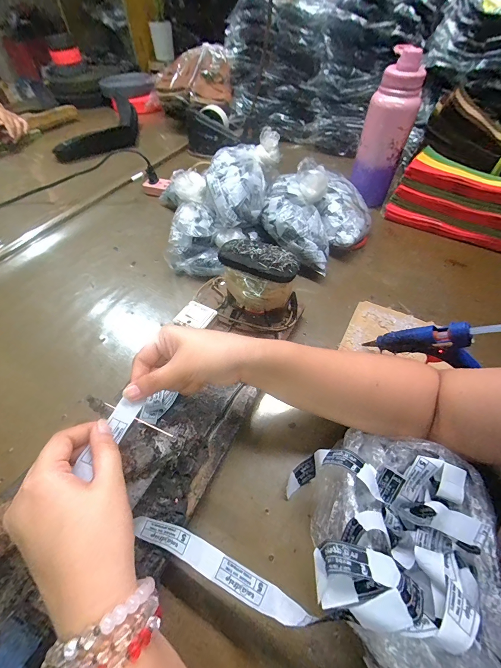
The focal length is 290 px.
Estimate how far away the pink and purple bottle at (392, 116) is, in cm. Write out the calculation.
Edge pixels: (415, 46), (364, 200)
Actual span ≈ 33.9 cm
Apparent span = √((415 − 364)² + (200 − 46)²) = 162 px
Depth = focal length × actual span ÷ apparent span = 290 × 33.9 ÷ 162 = 60.7 cm
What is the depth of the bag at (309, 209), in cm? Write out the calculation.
Edge pixels: (281, 175), (350, 250)
Actual span ≈ 19.3 cm
Apparent span = √((350 − 281)² + (250 − 175)²) = 102 px
Depth = focal length × actual span ÷ apparent span = 290 × 19.3 ÷ 102 = 54.9 cm
